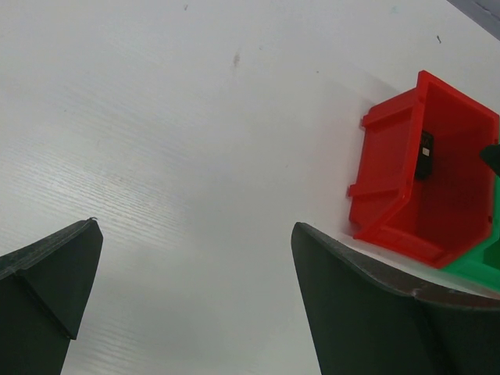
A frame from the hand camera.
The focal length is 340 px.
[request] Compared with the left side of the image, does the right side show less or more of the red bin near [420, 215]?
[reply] More
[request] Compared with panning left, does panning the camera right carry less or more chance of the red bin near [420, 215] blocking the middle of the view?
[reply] More
